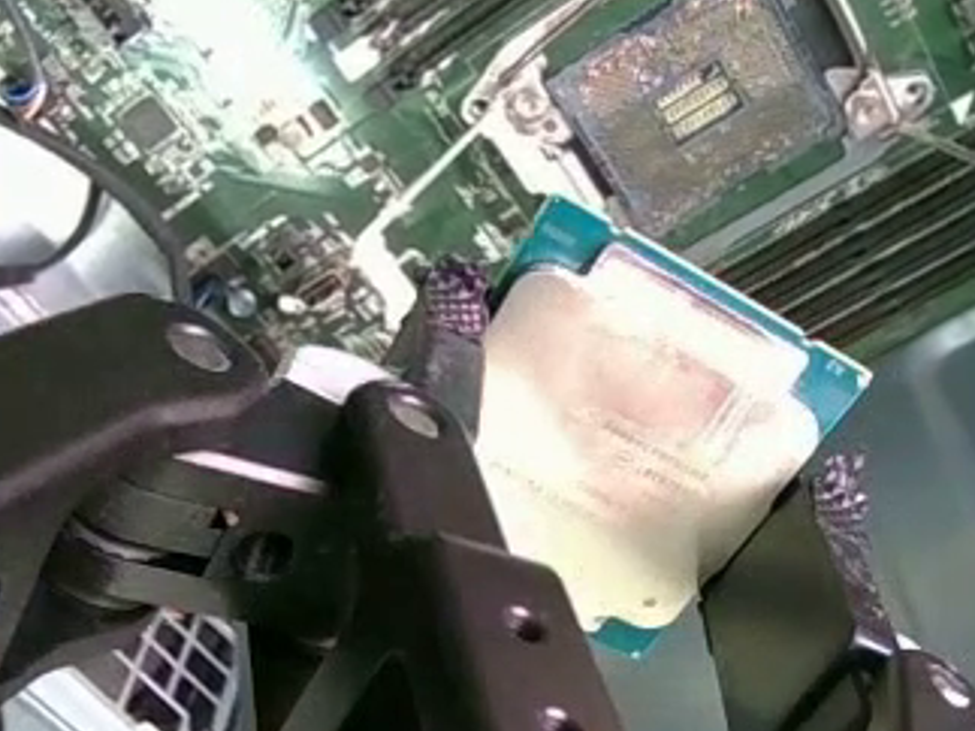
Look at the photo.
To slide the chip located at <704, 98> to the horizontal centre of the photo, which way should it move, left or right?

left

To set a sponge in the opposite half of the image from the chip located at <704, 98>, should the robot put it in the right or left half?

left

